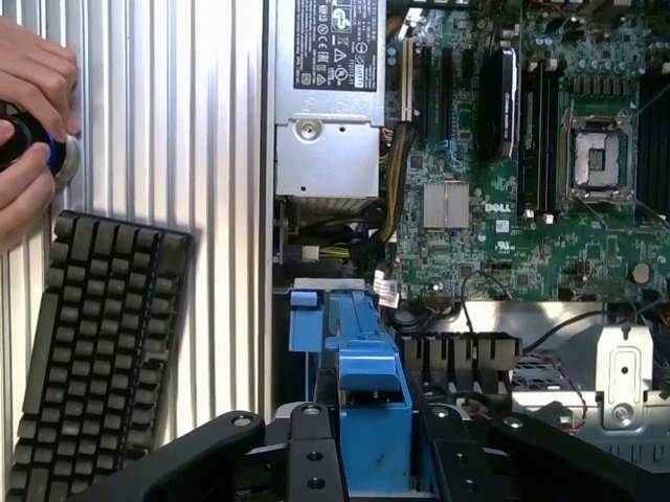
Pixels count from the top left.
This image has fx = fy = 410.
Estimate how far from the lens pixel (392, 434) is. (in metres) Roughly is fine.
It's about 0.11 metres away.
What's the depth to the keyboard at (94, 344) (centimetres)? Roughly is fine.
38 centimetres or so.
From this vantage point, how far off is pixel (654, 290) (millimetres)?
Maybe 420 millimetres.
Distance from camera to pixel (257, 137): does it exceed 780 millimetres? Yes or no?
No
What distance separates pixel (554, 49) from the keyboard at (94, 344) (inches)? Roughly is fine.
Close to 21 inches.
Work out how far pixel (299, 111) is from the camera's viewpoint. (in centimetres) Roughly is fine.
Around 25 centimetres.
